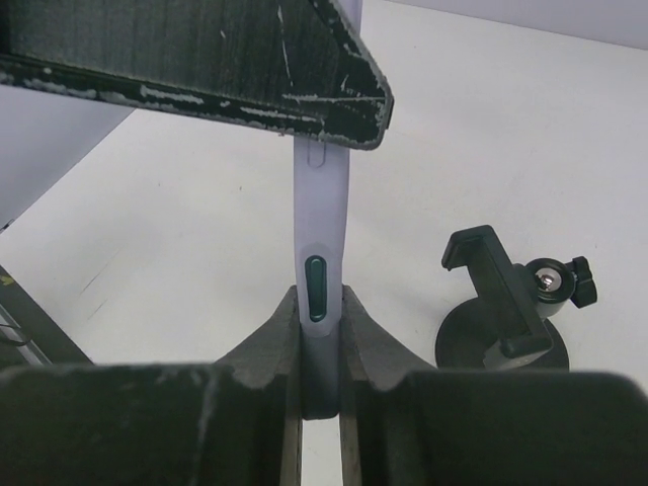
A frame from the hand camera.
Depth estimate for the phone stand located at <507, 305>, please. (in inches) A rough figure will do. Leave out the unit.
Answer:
8
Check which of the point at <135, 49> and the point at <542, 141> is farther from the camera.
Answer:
point at <542, 141>
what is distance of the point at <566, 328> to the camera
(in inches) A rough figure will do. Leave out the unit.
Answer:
14
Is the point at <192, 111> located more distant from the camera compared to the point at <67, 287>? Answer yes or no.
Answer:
no
